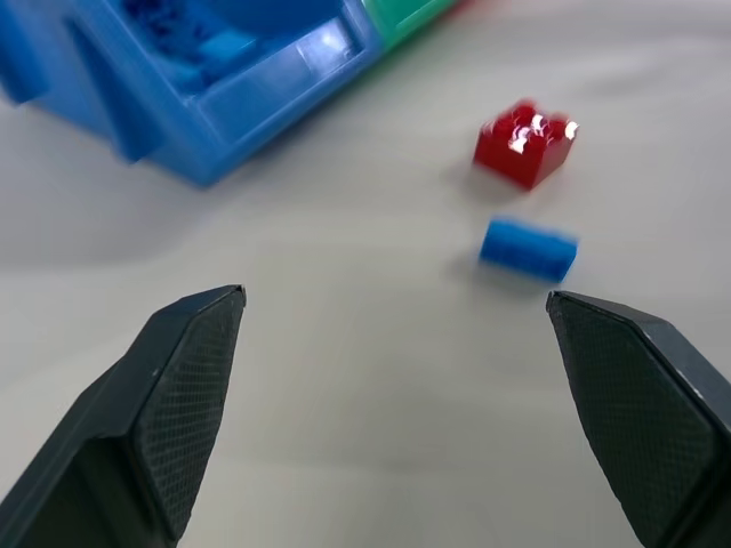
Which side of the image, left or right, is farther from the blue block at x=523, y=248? left
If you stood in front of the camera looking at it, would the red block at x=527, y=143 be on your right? no
